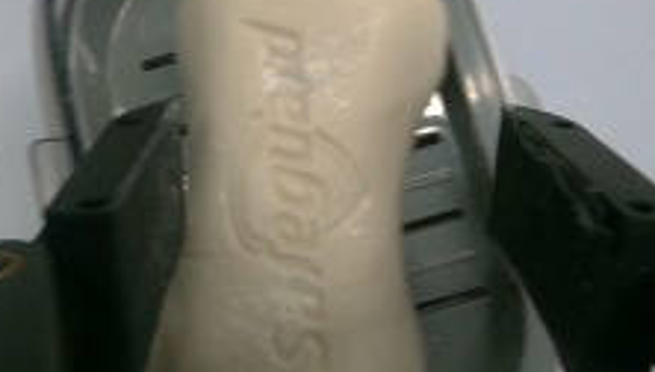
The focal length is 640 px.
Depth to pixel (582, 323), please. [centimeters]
7.9 cm, roughly.
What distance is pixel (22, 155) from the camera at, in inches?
Looks like 6.3 in.
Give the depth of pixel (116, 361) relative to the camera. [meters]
Somewhere near 0.077 m.
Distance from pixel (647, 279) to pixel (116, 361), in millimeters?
Around 63 mm.
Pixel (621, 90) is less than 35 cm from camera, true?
Yes.
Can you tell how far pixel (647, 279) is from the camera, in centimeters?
I'd say 7.5 cm.
